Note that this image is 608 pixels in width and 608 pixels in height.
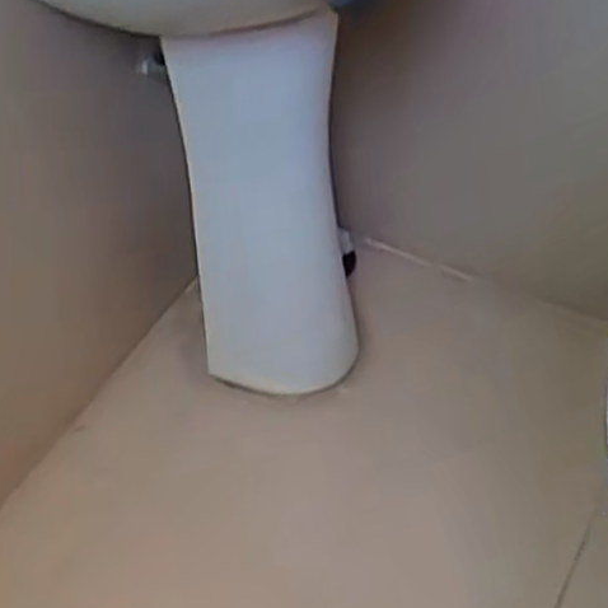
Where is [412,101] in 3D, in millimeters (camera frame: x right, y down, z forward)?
(155, -289, 1430)

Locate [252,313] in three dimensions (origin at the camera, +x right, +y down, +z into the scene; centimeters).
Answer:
(-9.0, 1.6, 175.6)

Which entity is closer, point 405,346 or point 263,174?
point 263,174

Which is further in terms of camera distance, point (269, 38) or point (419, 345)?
point (419, 345)

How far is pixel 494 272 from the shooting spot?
163.7 centimetres

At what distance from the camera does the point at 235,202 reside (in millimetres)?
1505

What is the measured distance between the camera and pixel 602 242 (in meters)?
1.665

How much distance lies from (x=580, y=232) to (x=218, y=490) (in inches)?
28.28

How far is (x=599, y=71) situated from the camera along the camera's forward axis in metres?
1.641

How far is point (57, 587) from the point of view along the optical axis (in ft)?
4.705

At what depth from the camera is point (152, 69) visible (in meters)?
1.383

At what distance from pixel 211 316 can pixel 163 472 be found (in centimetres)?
31.4

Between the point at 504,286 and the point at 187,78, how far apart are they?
0.705 metres

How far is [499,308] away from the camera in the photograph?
5.353ft

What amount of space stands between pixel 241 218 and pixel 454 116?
14.09 inches

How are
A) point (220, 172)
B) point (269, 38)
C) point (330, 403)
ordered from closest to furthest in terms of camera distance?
point (269, 38), point (220, 172), point (330, 403)

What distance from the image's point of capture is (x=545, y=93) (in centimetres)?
159.6

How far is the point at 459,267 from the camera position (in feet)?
5.353

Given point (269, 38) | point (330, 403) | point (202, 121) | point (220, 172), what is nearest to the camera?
point (269, 38)

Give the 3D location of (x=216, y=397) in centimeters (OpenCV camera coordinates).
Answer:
(-13.8, 14.8, 159.6)

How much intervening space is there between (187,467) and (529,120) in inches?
30.35

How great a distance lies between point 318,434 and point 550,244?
0.487m

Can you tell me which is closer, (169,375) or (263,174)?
(263,174)
